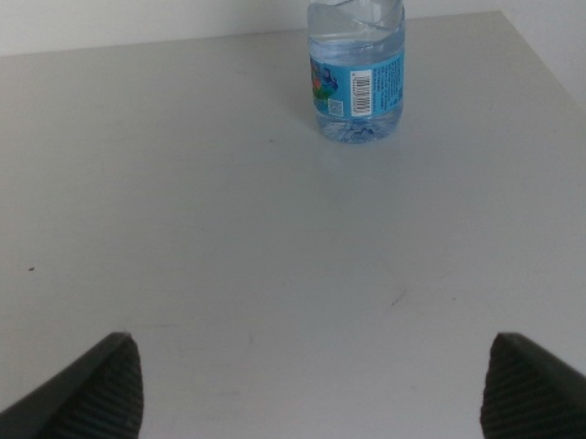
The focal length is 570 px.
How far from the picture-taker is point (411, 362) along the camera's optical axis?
0.884 feet

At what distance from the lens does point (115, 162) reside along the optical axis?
434mm

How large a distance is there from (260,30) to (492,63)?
0.794 ft

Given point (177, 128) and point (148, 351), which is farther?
point (177, 128)

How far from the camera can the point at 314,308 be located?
11.85 inches

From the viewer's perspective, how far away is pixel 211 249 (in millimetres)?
345

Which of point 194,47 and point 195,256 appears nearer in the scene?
point 195,256

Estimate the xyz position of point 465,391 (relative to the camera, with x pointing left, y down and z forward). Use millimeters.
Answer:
(-76, 76, 255)

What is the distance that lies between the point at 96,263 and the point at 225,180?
0.346ft

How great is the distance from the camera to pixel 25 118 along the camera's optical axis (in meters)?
0.50

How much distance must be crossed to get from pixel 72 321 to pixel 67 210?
4.25 inches

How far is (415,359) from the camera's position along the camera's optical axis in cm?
27.0

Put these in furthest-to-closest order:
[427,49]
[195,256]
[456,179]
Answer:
[427,49] → [456,179] → [195,256]

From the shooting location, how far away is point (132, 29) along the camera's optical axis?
609mm

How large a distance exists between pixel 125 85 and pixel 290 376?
37.0cm

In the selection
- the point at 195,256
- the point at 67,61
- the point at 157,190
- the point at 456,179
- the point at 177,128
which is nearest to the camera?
the point at 195,256

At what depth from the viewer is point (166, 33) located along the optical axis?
61.1 centimetres

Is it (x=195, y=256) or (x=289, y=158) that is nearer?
(x=195, y=256)

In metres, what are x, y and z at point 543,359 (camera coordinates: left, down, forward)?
(-0.044, 0.025, 0.102)

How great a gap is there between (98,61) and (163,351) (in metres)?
0.40

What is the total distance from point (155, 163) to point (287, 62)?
18.5cm

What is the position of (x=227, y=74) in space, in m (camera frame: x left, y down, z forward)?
(0.062, -0.136, 0.536)

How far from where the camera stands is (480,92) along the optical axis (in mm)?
458
